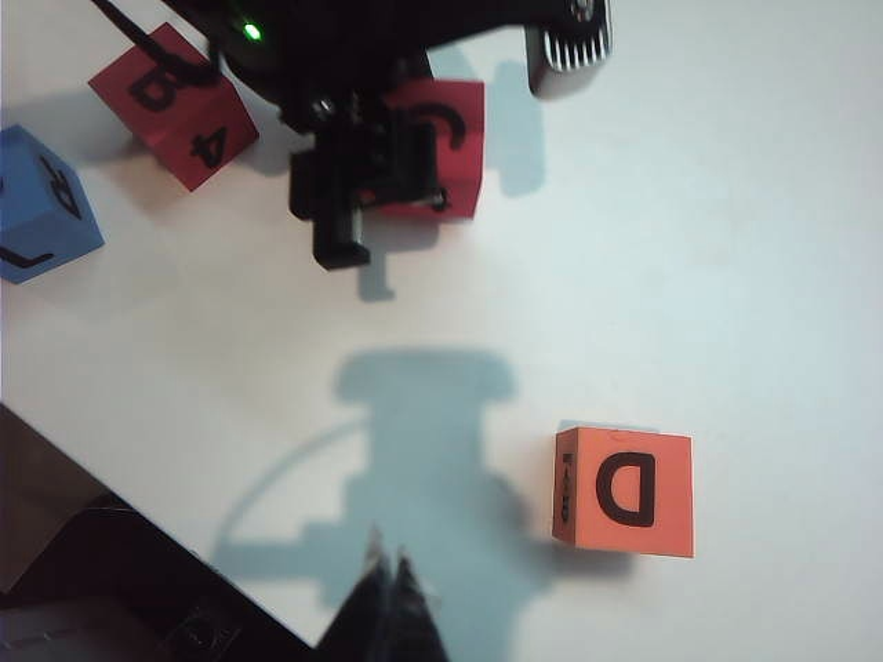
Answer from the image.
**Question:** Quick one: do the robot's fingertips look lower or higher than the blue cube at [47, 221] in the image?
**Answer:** The robot's fingertips are lower in the image.

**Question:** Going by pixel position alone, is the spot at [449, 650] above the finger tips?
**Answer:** No.

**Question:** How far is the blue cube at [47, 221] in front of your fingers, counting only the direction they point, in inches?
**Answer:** The blue cube at [47, 221] is 8.5 inches ahead.

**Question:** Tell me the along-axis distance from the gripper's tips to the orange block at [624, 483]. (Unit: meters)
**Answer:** 0.136 meters along the approach axis.

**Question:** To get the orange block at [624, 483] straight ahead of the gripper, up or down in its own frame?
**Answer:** The gripper should go down.

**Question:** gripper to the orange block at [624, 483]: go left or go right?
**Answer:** Right, no doubt.

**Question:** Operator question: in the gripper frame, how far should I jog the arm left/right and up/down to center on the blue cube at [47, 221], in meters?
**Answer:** Shift 0.187 meters to the left and 0.031 meters down.

